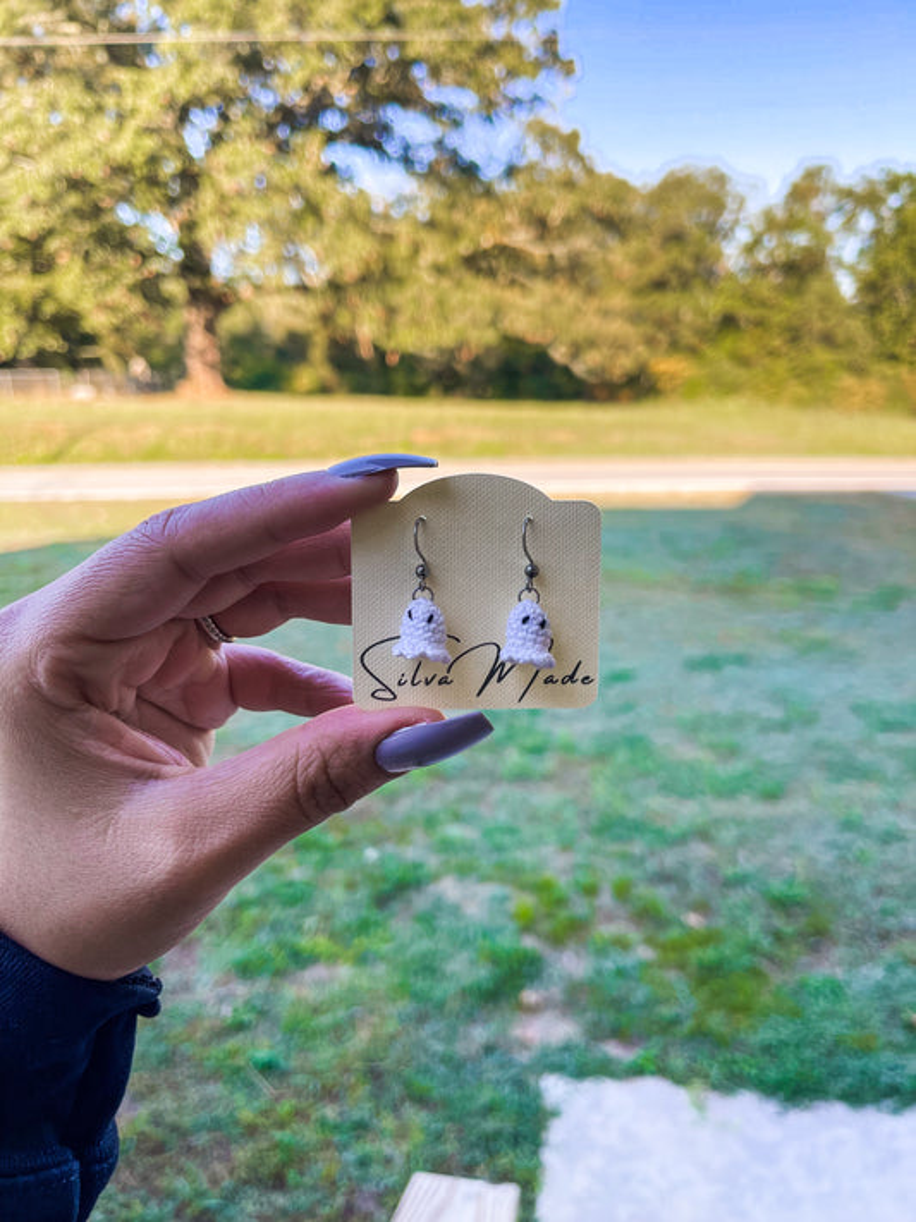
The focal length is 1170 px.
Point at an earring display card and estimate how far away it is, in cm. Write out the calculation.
Position in the image: (478, 597)
Edges: (353, 600), (598, 593)
Span in pixels = √((598 - 353)² + (600 - 593)²) = 245 px
Physical span ≈ 5.2 cm
Depth = focal length × physical span / span in pixels = 1170 × 5.2 / 245 = 24.8 cm
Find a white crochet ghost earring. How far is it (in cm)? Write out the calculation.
Position in the image: (528, 621)
Edges: (528, 514), (530, 664)
Span in pixels = √((530 - 528)² + (664 - 514)²) = 150 px
Physical span ≈ 3.1 cm
Depth = focal length × physical span / span in pixels = 1170 × 3.1 / 150 = 24.2 cm
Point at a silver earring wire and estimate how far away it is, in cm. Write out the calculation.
Position in the image: (528, 566)
Edges: (526, 514), (535, 600)
Span in pixels = √((535 - 526)² + (600 - 514)²) = 86 px
Physical span ≈ 1.8 cm
Depth = focal length × physical span / span in pixels = 1170 × 1.8 / 86 = 24.5 cm
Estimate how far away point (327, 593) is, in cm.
30.1
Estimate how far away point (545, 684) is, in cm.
24.9
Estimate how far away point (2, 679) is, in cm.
23.5
